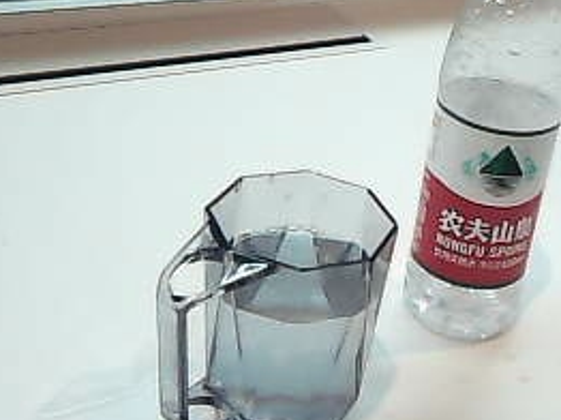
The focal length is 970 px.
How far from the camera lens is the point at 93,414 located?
46.5 centimetres

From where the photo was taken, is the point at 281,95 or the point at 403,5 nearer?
the point at 281,95

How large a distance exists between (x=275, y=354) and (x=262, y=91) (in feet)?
1.308

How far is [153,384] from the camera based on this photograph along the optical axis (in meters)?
0.484

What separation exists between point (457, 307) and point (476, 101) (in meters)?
0.119

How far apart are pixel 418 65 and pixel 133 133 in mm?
284

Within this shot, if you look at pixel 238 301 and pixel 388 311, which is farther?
pixel 388 311

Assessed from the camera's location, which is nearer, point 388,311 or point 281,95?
point 388,311

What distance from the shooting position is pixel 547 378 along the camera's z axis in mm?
501

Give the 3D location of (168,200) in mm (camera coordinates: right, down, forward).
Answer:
(-70, -7, 629)

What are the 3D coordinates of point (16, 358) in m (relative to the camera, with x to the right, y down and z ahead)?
(-0.124, 0.070, 0.495)

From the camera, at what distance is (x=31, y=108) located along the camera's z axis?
0.726 meters

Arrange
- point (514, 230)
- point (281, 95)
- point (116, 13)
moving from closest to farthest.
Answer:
1. point (514, 230)
2. point (281, 95)
3. point (116, 13)

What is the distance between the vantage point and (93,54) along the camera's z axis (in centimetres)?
81.6

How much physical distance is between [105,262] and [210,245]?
0.170 meters

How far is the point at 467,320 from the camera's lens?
516 millimetres

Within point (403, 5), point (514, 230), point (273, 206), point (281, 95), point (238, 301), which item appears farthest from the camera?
point (403, 5)

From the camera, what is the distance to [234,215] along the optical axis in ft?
1.430

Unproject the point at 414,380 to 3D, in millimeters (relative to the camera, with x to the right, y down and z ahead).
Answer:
(68, 86, 494)

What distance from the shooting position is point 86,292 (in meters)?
0.542

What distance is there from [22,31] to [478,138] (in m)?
0.511

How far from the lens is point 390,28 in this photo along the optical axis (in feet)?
3.074

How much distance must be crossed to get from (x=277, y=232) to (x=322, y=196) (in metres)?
0.026
